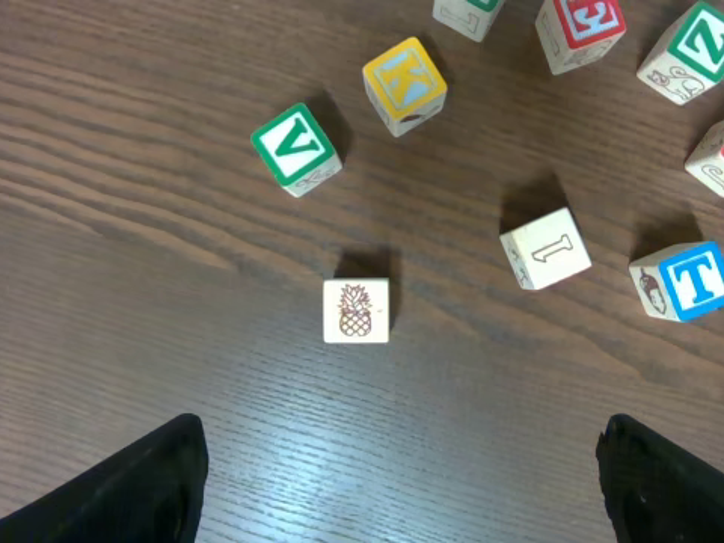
**Question:** In terms of distance to the camera, which is greater: the spot at pixel 484,94 or the spot at pixel 709,299?
**Answer:** the spot at pixel 484,94

**Question:** Depth of the spot at pixel 644,204 from the viewer? A rough figure will do.
**Answer:** 25 centimeters

**Question:** If I'm looking through this camera, how far away is the spot at pixel 420,483? A rough figure will do.
**Answer:** 26 centimeters

**Question:** Quick check: how far is the spot at pixel 27,353 from the spot at pixel 484,94? A rough figure will do.
**Answer:** 28 centimeters

**Question:** What's the depth to the spot at pixel 27,353? A rough figure will do.
**Answer:** 27 centimeters

**Question:** The spot at pixel 543,353 is how far from the camera? A rough figure will do.
**Answer:** 25 centimeters

